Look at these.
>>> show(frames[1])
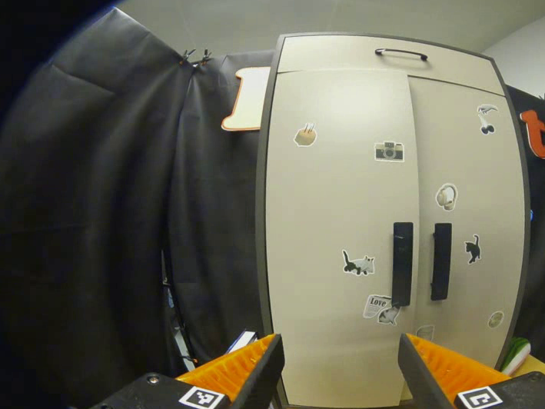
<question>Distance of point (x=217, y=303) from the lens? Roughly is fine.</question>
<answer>0.77m.</answer>
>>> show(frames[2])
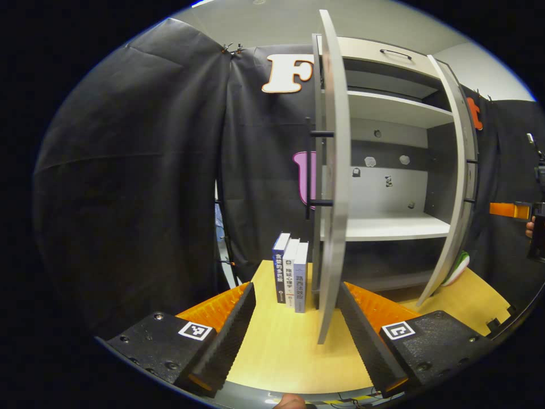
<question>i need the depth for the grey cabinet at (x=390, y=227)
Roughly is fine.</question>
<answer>0.46m.</answer>
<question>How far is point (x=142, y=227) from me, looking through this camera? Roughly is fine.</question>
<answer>0.40m.</answer>
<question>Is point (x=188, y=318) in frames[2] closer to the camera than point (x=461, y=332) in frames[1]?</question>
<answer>Yes.</answer>
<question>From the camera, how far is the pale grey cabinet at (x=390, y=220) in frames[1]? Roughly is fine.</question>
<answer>0.34m.</answer>
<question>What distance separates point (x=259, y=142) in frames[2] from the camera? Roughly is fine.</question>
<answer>0.75m.</answer>
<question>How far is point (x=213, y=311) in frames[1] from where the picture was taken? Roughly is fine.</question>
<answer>0.76m.</answer>
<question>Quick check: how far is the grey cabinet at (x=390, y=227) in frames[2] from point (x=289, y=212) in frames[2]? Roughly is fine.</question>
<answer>0.45m.</answer>
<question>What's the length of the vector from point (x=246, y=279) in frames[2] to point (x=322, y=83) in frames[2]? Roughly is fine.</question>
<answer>1.00m.</answer>
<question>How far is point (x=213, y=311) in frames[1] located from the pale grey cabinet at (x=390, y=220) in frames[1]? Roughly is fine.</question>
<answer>0.69m.</answer>
